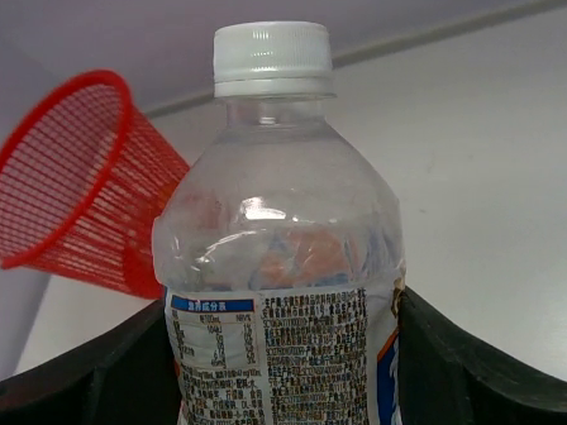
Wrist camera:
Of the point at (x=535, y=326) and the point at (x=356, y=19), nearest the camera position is the point at (x=535, y=326).
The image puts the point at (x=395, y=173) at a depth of 22.6 inches.
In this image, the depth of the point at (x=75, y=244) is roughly 19.9 inches.
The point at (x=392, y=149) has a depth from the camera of 23.3 inches.
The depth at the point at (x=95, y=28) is 31.3 inches.
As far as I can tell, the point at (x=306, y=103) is 5.7 inches from the camera.
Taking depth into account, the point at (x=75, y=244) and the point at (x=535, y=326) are 17.3 inches apart.
